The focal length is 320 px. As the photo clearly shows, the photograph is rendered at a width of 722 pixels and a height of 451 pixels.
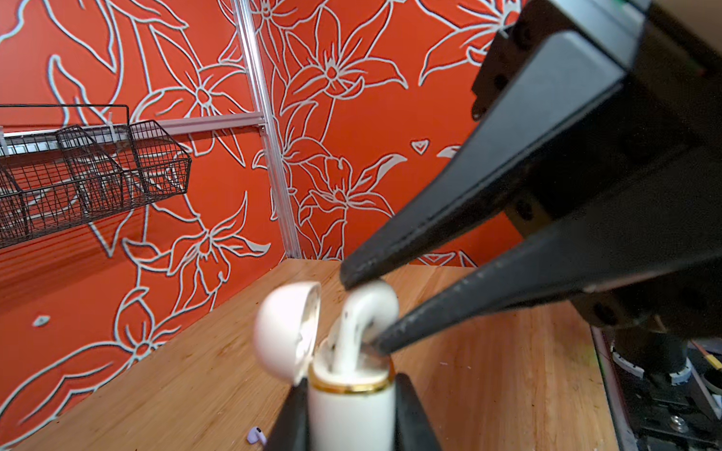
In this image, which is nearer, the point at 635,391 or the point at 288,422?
the point at 288,422

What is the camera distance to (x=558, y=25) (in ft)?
0.273

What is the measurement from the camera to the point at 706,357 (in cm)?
39.3

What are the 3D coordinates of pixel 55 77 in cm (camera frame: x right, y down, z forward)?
(-50.6, -22.9, 49.9)

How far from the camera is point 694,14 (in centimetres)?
7.6

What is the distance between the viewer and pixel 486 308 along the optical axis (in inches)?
2.89

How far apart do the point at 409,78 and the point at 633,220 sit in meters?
0.723

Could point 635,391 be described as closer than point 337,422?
No

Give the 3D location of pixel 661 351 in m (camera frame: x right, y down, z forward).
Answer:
(0.329, 0.129, 0.375)

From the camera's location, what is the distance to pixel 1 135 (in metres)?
0.422

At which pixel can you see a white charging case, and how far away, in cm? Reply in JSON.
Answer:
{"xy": [350, 428], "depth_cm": 7.3}

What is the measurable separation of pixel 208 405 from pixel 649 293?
0.521 meters

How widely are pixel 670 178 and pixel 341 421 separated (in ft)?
0.275

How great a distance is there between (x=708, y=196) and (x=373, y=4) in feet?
2.574

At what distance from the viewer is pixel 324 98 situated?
2.707 feet

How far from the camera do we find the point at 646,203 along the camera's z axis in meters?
0.068

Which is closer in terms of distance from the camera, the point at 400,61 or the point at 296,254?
the point at 400,61

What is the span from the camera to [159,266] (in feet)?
2.180
